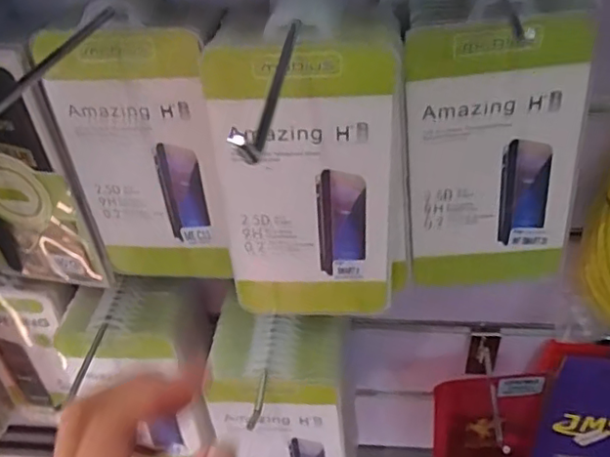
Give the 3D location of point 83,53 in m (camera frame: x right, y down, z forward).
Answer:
(-0.111, -0.088, 0.304)

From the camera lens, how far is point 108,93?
12.58 inches

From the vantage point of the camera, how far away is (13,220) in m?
0.393

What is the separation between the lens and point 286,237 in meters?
0.332

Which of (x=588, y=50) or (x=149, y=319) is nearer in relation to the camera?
(x=588, y=50)

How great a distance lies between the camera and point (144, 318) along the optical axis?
17.06 inches

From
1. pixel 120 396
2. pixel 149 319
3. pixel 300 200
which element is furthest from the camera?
pixel 149 319

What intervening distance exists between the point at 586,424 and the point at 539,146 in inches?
12.56

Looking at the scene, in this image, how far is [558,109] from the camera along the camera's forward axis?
11.85 inches

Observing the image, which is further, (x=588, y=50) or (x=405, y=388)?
(x=405, y=388)

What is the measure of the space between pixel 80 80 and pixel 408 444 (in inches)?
19.27

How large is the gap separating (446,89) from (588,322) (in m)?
0.234

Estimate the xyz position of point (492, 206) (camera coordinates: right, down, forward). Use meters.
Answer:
(0.105, -0.012, 0.341)

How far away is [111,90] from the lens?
318mm

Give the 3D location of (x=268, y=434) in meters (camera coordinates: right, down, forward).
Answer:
(-0.026, 0.144, 0.425)

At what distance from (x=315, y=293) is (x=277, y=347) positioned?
0.241ft

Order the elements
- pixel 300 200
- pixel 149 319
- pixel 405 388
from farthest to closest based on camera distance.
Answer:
pixel 405 388 → pixel 149 319 → pixel 300 200

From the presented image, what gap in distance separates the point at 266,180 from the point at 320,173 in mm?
28

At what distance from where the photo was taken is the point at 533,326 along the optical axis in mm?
489

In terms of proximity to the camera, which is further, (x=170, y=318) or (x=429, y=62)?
(x=170, y=318)

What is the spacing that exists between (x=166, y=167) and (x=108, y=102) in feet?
0.155

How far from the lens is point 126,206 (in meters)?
0.370

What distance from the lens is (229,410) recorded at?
0.417 m
